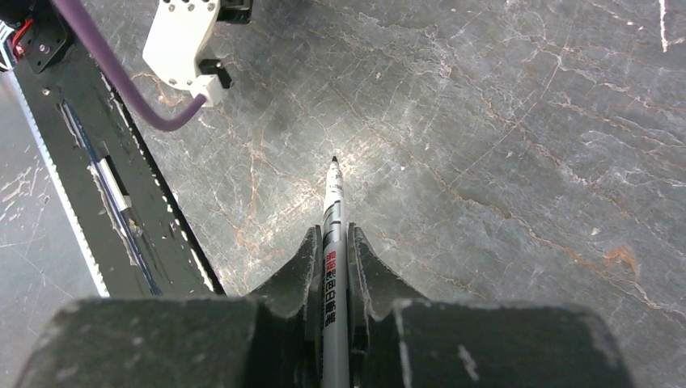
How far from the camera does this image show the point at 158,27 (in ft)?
0.874

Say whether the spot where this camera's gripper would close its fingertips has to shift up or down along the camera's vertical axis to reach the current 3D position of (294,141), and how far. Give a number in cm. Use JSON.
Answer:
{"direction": "up", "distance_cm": 6.4}

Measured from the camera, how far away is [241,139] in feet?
1.068

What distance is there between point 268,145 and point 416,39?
153 millimetres

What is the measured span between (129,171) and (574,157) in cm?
40.8

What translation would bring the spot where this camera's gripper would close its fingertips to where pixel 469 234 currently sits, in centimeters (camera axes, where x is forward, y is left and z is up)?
(10.1, -9.4, -1.1)

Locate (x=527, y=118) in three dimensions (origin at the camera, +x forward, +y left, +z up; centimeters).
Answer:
(24.5, -13.1, 5.4)

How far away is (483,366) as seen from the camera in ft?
0.100

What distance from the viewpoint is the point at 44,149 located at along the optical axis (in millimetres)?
419

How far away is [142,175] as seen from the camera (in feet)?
1.197

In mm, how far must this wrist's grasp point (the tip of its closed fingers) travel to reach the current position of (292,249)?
156

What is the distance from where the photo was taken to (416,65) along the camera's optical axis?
27.5cm

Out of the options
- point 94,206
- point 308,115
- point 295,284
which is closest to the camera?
point 295,284

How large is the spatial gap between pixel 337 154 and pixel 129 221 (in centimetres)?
23.9

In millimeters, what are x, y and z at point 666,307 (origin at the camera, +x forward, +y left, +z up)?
(209, -196, -68)

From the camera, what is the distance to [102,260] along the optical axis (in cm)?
36.9

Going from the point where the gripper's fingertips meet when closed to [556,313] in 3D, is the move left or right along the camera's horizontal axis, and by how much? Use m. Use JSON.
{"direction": "right", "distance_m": 0.023}

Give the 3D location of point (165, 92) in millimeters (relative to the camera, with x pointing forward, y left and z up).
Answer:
(366, 185, 108)

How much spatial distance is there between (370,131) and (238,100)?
0.447ft

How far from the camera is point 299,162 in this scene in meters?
0.302

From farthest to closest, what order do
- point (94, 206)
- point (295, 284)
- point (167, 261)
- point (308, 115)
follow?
point (94, 206) → point (167, 261) → point (308, 115) → point (295, 284)

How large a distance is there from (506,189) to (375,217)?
0.316 feet

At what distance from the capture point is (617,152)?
0.736 feet

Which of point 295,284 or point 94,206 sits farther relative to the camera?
point 94,206

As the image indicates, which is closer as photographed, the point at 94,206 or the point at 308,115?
the point at 308,115

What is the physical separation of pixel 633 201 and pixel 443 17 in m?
0.185
